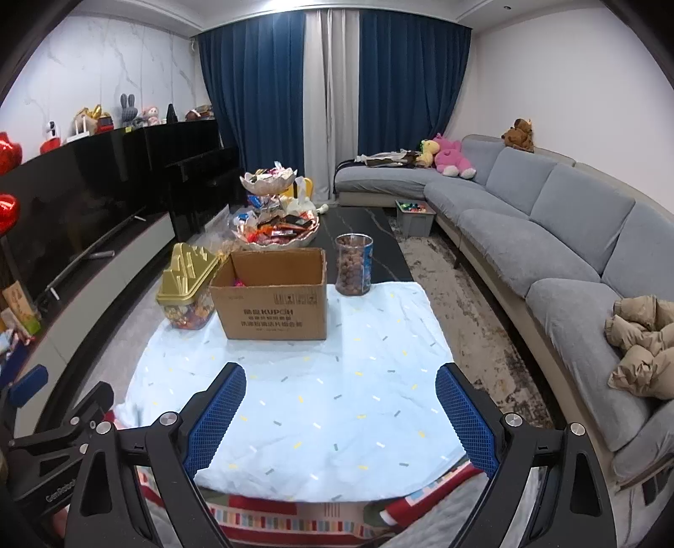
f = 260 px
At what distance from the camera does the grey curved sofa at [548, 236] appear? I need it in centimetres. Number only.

108.1

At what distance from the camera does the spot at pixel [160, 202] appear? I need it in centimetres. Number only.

156.5

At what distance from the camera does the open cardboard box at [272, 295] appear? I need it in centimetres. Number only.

48.1

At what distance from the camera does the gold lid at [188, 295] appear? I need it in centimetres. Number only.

52.9

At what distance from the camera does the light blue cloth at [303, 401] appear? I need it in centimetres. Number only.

43.6

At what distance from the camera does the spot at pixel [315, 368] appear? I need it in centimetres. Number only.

49.8

